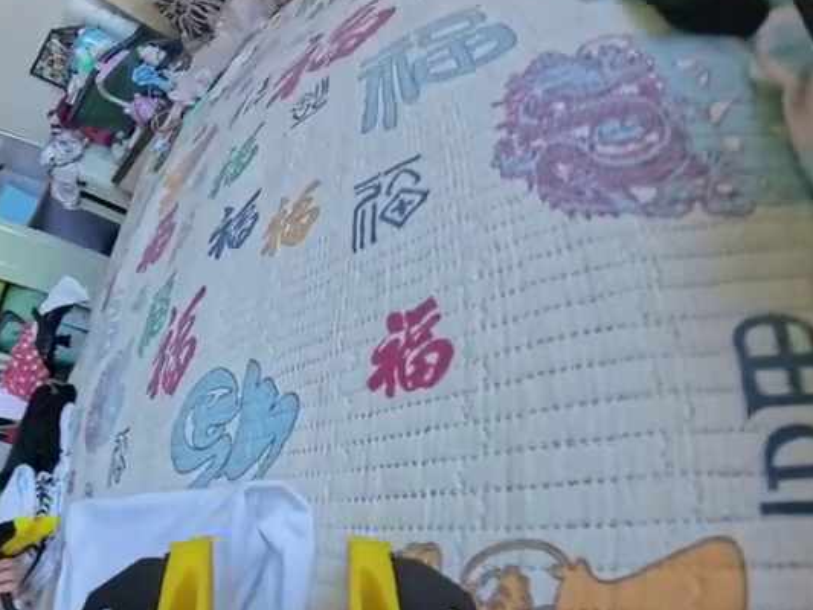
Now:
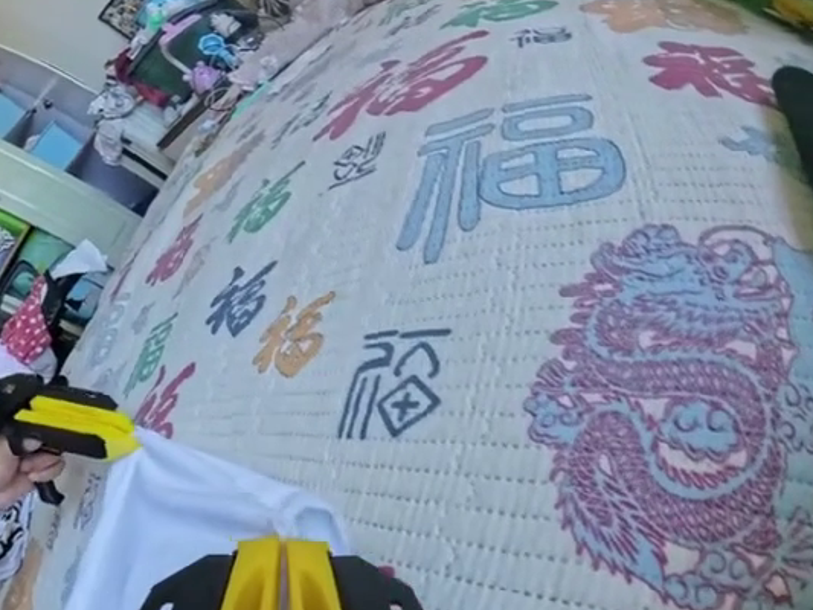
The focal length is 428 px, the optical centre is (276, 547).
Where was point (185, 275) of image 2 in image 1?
[175, 245]
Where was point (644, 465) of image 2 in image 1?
[590, 159]
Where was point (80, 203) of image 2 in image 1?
[48, 253]
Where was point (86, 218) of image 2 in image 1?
[57, 266]
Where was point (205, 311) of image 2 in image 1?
[204, 250]
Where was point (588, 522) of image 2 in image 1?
[568, 199]
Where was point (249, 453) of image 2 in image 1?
[276, 309]
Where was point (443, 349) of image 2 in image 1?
[419, 166]
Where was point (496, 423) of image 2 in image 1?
[475, 182]
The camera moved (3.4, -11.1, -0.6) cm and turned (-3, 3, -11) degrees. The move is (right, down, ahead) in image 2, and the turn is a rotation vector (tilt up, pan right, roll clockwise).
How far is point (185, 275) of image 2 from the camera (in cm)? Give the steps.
In image 1: (175, 245)
Lens distortion: too large to triangulate
Estimated depth ≈ 44.1 cm
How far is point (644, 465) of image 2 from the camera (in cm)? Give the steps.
In image 1: (590, 159)
Lens distortion: too large to triangulate
Estimated depth ≈ 10.6 cm
